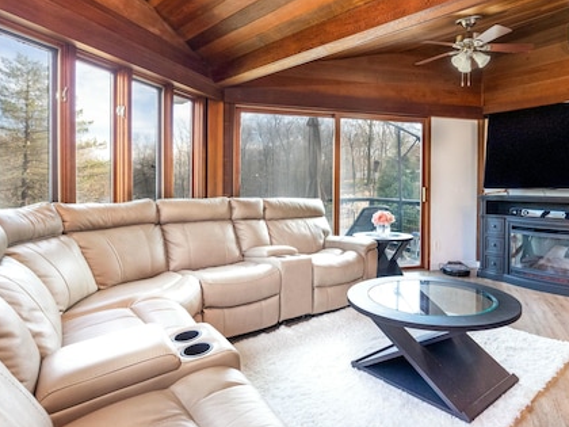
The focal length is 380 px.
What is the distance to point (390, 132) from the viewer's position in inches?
195

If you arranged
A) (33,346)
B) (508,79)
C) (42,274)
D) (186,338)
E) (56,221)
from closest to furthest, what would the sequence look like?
(33,346) → (186,338) → (42,274) → (56,221) → (508,79)

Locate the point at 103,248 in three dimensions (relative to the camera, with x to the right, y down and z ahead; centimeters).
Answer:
(-129, 24, 297)

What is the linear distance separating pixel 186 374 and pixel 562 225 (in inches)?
163

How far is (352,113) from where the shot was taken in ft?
15.5

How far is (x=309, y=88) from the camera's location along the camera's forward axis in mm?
4549

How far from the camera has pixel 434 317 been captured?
76.6 inches

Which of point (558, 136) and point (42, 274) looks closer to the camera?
point (42, 274)

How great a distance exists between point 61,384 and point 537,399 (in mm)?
2316

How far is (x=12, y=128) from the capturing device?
2.69 metres

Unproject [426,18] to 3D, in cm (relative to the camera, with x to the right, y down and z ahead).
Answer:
(99, -136, 243)

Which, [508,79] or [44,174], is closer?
[44,174]

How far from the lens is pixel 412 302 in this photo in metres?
2.30

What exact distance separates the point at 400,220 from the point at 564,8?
3131 mm

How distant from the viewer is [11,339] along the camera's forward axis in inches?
53.7

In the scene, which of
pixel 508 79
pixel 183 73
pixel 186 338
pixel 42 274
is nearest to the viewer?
pixel 186 338

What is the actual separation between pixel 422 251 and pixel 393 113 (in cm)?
194

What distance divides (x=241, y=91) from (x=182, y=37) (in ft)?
2.80

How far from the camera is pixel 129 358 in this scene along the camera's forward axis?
150cm

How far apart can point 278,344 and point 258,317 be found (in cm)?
31

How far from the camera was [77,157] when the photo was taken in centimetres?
315

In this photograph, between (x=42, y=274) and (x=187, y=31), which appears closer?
(x=42, y=274)

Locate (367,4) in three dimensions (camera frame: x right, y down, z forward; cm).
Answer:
(63, -156, 265)
